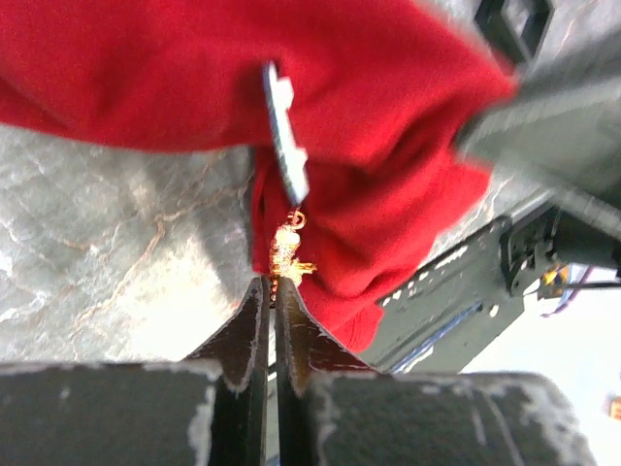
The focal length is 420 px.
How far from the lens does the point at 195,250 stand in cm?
21.9

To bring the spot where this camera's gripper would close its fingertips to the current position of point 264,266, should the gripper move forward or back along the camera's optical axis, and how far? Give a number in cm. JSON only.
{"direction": "forward", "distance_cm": 9.1}

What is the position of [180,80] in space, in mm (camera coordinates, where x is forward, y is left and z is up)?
(164, 52, 61)

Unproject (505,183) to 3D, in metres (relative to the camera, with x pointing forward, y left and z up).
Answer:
(0.407, -0.182, 0.046)

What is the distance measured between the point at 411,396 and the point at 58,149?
0.621ft

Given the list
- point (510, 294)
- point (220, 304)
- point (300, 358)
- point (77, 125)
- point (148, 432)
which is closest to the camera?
point (148, 432)

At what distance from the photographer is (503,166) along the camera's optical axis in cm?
11.8

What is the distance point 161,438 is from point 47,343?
188 millimetres

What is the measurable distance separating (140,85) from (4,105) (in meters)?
0.053

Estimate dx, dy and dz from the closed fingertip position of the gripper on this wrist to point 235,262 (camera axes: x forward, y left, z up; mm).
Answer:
(87, 30, 2)

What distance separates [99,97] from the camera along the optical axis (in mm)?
156

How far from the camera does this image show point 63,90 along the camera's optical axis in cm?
14.8

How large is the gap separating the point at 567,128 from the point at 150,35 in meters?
0.146

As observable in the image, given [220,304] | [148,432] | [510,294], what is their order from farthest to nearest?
[510,294]
[220,304]
[148,432]

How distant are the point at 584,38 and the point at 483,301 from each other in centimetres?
30.8

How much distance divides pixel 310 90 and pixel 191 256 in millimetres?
107

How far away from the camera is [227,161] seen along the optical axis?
0.737ft

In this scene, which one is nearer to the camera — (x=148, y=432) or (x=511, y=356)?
(x=148, y=432)

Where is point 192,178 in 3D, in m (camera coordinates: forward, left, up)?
(0.213, 0.061, 0.028)

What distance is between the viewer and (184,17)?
0.168m

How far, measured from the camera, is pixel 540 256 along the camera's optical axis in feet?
1.465

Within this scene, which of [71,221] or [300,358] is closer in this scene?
[300,358]

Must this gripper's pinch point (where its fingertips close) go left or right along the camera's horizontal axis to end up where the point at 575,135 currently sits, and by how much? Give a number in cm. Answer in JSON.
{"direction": "right", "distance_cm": 8.1}

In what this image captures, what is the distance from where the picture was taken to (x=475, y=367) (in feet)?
1.349

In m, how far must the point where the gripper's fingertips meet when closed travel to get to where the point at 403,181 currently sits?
0.067

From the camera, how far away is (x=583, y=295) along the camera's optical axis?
563mm

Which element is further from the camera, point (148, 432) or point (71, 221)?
point (71, 221)
